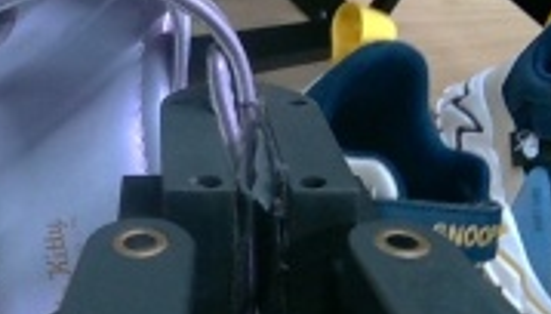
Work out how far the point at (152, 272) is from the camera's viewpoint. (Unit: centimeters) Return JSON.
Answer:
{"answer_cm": 7.1}
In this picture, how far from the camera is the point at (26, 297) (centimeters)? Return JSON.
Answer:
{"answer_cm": 11.1}
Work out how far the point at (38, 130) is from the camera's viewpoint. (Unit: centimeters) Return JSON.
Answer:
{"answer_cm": 12.3}
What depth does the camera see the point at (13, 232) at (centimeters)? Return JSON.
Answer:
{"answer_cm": 11.4}
